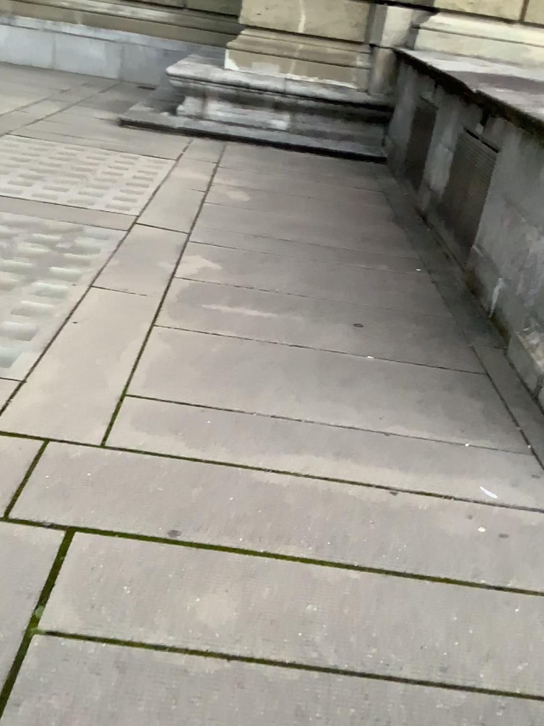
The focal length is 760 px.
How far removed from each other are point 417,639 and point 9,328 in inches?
88.7

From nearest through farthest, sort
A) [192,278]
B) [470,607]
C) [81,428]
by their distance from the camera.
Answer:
1. [470,607]
2. [81,428]
3. [192,278]

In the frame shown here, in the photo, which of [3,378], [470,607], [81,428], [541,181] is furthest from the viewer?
[541,181]

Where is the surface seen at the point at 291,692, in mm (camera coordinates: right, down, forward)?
(47, 790, 1869)

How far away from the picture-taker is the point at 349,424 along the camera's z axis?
3.12 meters

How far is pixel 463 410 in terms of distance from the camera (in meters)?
3.40

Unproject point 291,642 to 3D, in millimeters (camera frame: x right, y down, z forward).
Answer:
(51, 725, 2014)

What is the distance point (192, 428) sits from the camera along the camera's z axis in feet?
9.50

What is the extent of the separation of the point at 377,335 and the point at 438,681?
227 centimetres

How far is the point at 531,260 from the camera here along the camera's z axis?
4.01 metres

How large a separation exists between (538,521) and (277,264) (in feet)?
8.65

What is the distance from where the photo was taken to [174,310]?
3908mm

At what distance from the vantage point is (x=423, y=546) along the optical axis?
2.46m

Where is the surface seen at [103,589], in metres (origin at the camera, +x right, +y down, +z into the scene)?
(-0.46, 0.61, 2.07)

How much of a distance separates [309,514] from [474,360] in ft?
5.83

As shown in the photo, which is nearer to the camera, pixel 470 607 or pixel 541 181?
pixel 470 607

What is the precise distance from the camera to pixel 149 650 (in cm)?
191

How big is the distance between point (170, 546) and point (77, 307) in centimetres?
182

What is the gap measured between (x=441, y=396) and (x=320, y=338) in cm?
70

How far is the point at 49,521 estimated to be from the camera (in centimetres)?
228

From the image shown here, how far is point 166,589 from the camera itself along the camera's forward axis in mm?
2114

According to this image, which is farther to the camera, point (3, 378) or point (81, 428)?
point (3, 378)

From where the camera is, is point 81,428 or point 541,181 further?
point 541,181
